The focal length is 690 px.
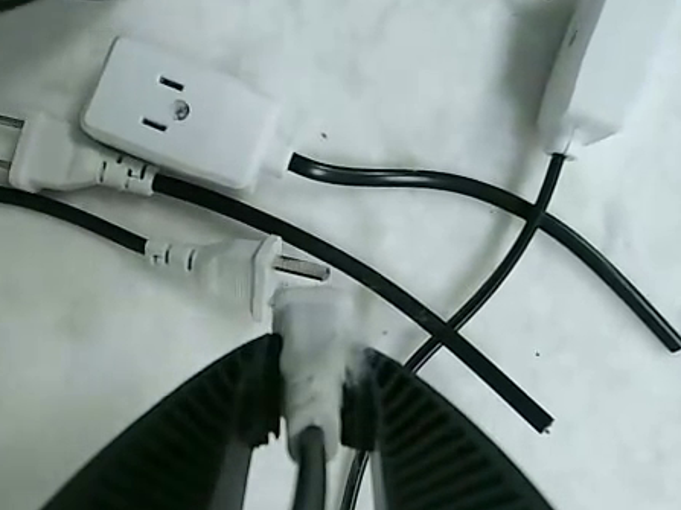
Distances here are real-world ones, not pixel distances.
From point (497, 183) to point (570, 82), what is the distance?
36 mm

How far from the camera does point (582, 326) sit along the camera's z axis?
7.96 inches

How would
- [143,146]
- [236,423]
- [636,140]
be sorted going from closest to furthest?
[236,423] < [143,146] < [636,140]

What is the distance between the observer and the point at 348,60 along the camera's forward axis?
0.208 meters

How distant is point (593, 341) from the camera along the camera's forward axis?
202 mm

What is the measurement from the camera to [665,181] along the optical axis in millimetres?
205

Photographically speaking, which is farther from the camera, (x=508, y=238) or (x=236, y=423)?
(x=508, y=238)

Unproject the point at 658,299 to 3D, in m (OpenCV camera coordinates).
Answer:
(0.094, 0.013, 0.203)

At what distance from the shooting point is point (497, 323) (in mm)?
202

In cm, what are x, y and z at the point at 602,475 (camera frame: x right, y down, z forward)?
(7.6, 6.5, 19.9)

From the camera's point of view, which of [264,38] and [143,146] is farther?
[264,38]

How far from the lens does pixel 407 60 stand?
0.208 m

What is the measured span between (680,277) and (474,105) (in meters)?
0.079

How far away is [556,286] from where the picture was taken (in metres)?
0.203

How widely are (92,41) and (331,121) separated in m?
0.075

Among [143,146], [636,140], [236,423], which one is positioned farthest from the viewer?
[636,140]

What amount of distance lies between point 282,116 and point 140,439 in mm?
110

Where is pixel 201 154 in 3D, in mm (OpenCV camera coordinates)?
(-37, -27, 185)

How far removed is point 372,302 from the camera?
202 mm

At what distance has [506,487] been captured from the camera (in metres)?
0.094

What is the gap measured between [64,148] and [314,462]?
0.414ft

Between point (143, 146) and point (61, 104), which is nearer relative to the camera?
point (143, 146)

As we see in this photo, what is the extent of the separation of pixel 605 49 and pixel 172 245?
0.129 m
